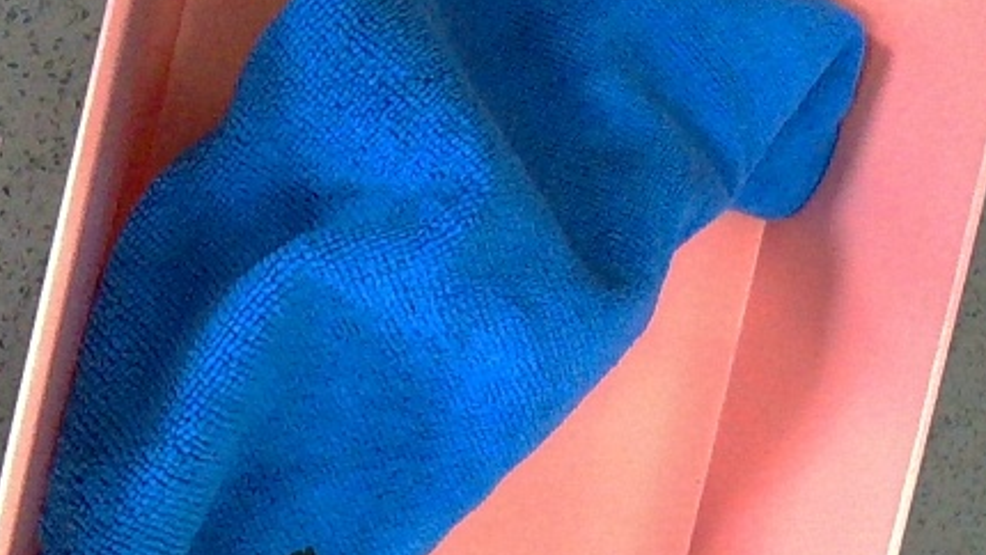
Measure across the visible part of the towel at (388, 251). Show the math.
True size: about 11.6 cm
Edge pixels: (237, 92), (555, 426)
Apparent size = sqrt((555 - 237)^2 + (426 - 92)^2) = 461 px
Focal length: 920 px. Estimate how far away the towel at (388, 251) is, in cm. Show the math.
Depth = focal length * true size / apparent size = 920 * 11.6 / 461 = 23.1 cm
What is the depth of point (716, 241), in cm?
35.6
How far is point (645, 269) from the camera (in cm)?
25.9
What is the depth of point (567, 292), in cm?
23.8
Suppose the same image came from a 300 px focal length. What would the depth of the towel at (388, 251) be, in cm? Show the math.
Depth = focal length * true size / apparent size = 300 * 11.6 / 461 = 7.5 cm
